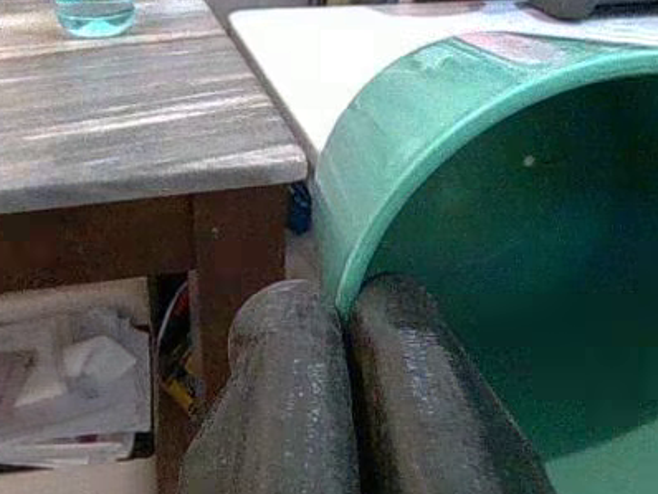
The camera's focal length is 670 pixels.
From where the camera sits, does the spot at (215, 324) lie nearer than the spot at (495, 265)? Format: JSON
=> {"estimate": false}
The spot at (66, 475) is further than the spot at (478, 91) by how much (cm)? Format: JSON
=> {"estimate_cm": 72.7}
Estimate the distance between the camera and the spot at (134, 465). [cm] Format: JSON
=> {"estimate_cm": 83.9}
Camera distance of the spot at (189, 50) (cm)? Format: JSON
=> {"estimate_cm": 55.4}
